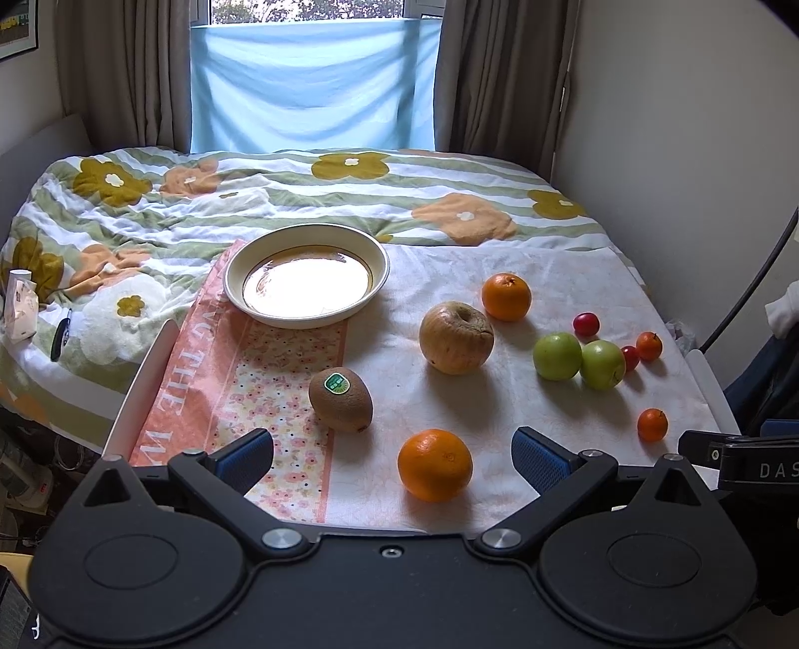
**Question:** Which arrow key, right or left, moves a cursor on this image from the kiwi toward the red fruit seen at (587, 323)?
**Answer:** Right

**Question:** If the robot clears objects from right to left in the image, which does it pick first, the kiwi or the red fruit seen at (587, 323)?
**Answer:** The red fruit

